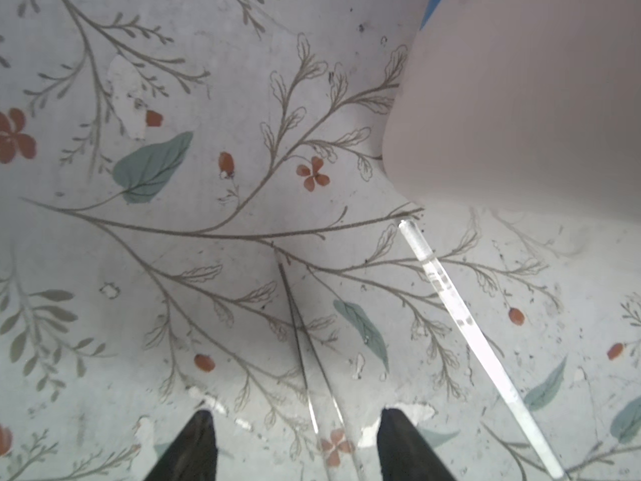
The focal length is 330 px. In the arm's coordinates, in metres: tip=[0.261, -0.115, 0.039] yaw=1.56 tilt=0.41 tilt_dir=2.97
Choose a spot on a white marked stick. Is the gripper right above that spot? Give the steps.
White marked stick: pixel (472, 335)
Spot straight below the gripper: (290, 368)
Gap right in the picture ≈ 0.076 m
Gap up in the picture ≈ 0.010 m
Picture right, in the arm's axes = (cos(yaw), sin(yaw)) = (cos(1.56), sin(1.56)) = (0.011, 1.000)
Picture up, in the arm's axes = (-sin(yaw), cos(yaw)) = (-1.000, 0.011)
Move = gap right × picture right + gap up × picture up = 0.076 × (0.011, 1.000) + 0.010 × (-1.000, 0.011) = (-0.009, 0.076) m
Target = tip + move = (0.261, -0.115) + (-0.009, 0.076) = (0.252, -0.039) m
Length of the move = √((-0.009)² + 0.076²) = 0.077 m
Lined up (within 0.02 m)? 0.077 ≥ 0.02, so no
